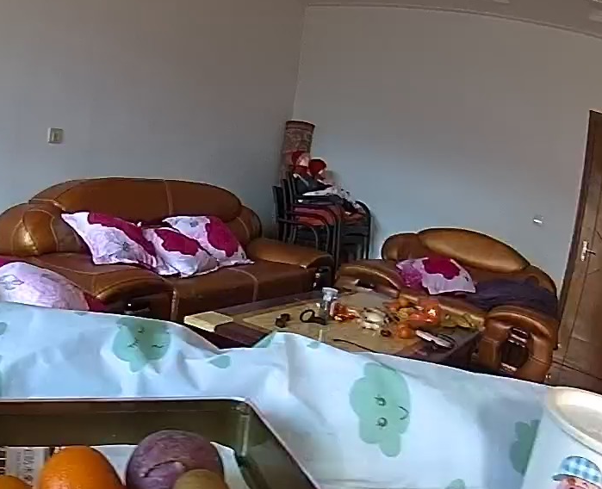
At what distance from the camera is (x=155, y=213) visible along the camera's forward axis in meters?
3.14

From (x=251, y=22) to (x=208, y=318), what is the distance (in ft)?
10.49

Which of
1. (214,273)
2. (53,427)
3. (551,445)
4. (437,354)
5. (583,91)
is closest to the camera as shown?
(551,445)

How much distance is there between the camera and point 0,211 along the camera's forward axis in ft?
8.26

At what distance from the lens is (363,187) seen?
465.5 centimetres

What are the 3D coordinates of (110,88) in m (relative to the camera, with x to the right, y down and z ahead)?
(-1.117, -1.034, 3.080)

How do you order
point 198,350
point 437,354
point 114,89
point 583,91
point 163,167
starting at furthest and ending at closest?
point 583,91, point 163,167, point 114,89, point 437,354, point 198,350

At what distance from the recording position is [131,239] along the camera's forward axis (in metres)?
2.49

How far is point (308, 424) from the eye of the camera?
0.33 metres

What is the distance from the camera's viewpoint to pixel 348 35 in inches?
184.66

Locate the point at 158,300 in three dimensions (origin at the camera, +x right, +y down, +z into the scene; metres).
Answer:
(-0.633, 0.240, 2.306)

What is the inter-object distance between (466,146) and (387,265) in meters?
1.36

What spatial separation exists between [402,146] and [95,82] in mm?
2577

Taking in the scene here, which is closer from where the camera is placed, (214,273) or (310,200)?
(214,273)

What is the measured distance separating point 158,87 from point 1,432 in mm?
3495

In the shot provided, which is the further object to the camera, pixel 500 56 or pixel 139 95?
pixel 500 56

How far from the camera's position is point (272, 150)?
4.70 meters

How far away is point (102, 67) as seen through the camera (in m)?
2.99

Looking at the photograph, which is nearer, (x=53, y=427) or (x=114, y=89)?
(x=53, y=427)

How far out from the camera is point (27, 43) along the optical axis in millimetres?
2508

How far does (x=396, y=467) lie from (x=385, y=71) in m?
4.64

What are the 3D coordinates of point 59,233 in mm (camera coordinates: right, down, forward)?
(-1164, -97, 2425)

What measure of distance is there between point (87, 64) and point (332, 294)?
2.06m
